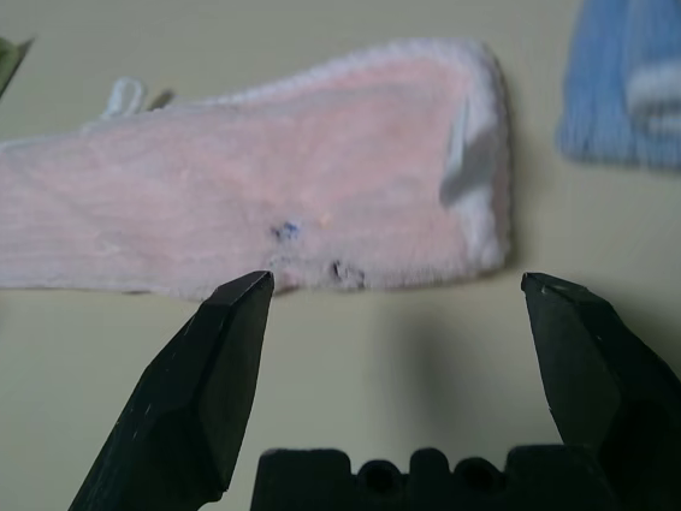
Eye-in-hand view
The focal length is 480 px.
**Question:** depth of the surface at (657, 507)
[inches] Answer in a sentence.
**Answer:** Relative to the camera, the surface at (657, 507) sits at a depth of 2.8 in.

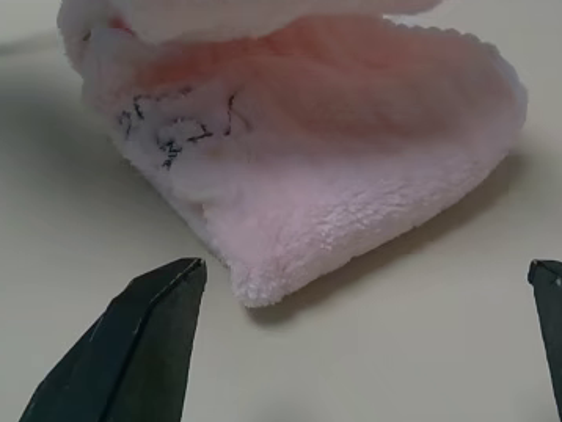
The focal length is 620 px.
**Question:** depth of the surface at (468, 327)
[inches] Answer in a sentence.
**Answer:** Relative to the camera, the surface at (468, 327) sits at a depth of 6.9 in.

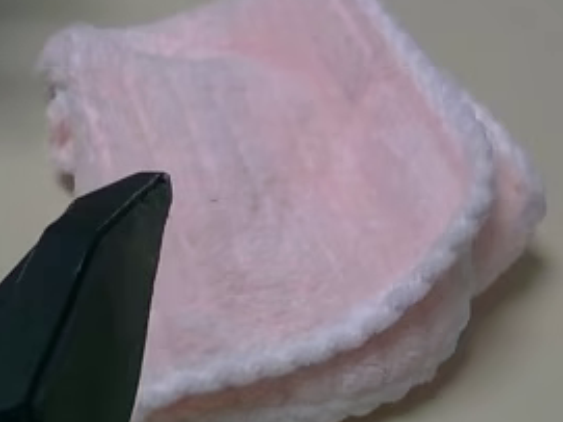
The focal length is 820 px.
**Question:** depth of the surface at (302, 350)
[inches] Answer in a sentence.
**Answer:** Relative to the camera, the surface at (302, 350) sits at a depth of 8.3 in.

